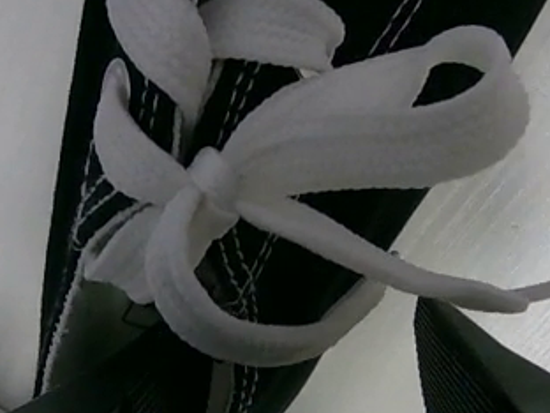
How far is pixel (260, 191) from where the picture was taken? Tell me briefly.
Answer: 3.2 inches, roughly.
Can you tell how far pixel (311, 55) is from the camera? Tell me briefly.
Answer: That's 3.3 inches.
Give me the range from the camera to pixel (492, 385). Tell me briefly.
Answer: 3.5 inches, roughly.
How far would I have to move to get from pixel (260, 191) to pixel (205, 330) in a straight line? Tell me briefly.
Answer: roughly 0.8 inches
